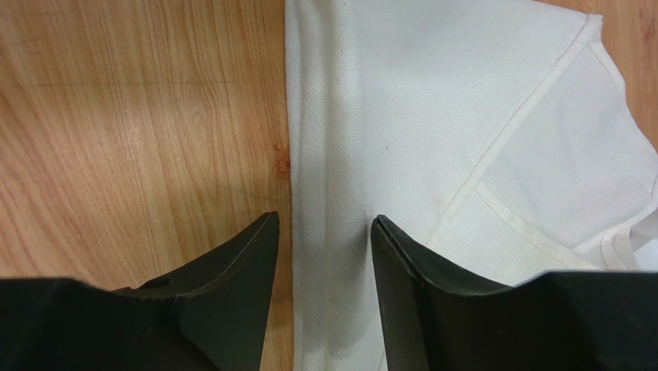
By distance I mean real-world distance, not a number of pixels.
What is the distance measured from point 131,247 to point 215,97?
0.072 metres

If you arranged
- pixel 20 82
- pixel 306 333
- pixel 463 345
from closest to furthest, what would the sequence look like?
pixel 463 345
pixel 20 82
pixel 306 333

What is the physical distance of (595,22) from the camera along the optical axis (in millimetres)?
227

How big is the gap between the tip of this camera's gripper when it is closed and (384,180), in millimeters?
40

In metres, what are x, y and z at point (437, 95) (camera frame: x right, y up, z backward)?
(0.061, 0.048, -0.181)

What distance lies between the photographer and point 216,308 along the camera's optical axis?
2.69 inches

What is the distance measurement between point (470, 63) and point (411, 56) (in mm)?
43

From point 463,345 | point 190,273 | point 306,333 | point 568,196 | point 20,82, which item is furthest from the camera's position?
point 568,196

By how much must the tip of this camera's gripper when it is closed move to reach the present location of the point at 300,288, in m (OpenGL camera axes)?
(-0.011, -0.032, -0.007)

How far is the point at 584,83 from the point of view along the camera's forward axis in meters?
0.244

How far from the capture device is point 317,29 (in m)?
0.137

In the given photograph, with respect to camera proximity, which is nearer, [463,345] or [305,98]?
[463,345]

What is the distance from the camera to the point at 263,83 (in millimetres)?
154

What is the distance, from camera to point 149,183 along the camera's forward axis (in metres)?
0.136

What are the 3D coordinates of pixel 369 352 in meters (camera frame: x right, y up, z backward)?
(0.022, -0.085, -0.167)

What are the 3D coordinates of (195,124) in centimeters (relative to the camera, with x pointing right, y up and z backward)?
(-5.6, 2.5, -14.3)

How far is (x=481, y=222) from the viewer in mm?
201

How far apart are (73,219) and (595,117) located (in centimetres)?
33.5

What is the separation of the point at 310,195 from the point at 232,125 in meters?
0.047

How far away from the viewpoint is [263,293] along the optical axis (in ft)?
0.381

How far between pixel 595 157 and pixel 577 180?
0.030m

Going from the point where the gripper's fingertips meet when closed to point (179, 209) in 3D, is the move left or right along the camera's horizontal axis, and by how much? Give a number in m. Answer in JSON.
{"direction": "left", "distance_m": 0.061}

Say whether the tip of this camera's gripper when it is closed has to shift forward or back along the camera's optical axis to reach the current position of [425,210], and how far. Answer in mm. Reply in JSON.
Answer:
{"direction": "forward", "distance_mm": 32}

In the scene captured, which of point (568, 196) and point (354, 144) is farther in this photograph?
point (568, 196)

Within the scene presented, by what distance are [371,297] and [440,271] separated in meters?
0.088

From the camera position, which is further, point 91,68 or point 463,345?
point 91,68

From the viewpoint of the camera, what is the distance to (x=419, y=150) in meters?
0.177
